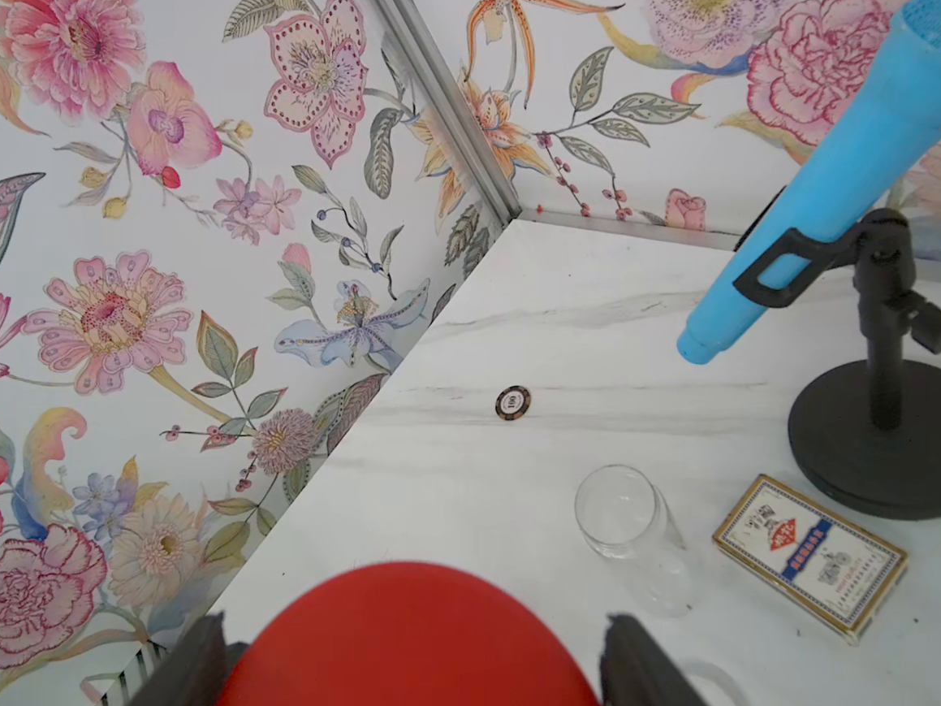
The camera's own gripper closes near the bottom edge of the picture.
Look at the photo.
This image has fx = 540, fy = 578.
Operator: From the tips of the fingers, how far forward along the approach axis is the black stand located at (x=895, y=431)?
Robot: 24.4 cm
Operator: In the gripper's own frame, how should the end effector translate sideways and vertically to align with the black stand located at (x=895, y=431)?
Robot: 32.2 cm to the right; 12.2 cm down
